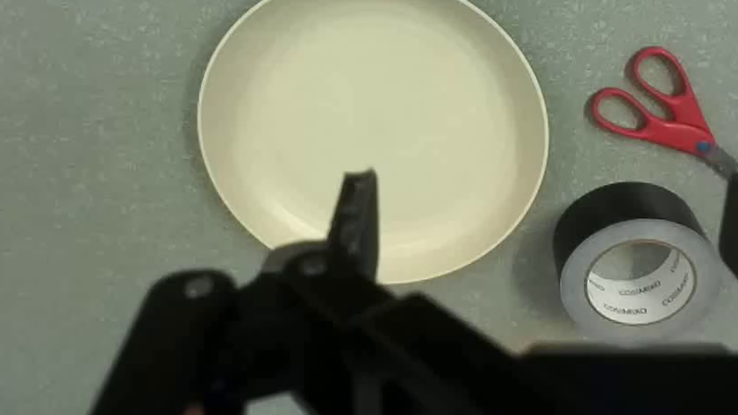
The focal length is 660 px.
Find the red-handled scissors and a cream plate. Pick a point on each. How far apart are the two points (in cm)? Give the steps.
Red-handled scissors: at (678, 130), depth ≈ 48.1 cm
Cream plate: at (374, 105), depth ≈ 49.5 cm
Offset across the image ≈ 22.5 cm
Depth offset = 49.5 - 48.1 = 1.4 cm
Distance = √(offset across the image² + depth offset²) = √(22.5² + 1.4²) = 22.5 cm
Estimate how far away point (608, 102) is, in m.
0.486
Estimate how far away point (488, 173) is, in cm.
51.2
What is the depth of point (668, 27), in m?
0.458
